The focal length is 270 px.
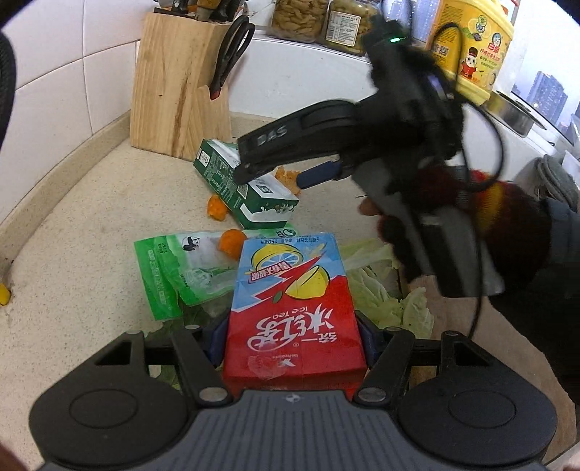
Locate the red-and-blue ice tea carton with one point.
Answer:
(290, 308)

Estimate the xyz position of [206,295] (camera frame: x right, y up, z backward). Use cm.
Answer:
(-6.3, -3.3, -18.7)

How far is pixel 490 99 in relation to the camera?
1.095ft

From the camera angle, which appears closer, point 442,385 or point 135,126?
point 442,385

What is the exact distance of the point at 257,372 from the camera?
96 mm

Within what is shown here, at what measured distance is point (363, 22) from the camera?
11.15 inches

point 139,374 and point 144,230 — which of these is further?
point 144,230

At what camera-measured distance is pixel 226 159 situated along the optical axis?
0.877ft

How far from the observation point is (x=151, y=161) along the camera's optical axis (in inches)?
13.25

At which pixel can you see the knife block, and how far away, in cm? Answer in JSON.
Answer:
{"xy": [178, 83], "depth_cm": 26.7}

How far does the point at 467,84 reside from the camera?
0.948ft

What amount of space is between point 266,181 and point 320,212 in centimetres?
8.3

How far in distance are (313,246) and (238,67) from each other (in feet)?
1.134

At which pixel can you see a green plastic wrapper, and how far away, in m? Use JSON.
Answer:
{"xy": [174, 268], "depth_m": 0.190}

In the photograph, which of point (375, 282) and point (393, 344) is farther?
point (375, 282)

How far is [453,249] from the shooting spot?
0.138 metres

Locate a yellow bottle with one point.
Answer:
(471, 47)

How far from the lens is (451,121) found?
0.367 feet

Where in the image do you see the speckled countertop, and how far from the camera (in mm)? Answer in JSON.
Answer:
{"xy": [73, 225], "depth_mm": 236}

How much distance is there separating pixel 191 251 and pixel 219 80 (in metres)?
0.230

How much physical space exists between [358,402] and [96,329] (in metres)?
0.216

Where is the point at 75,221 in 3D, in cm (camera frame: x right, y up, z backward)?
(-25.3, 3.3, -24.0)
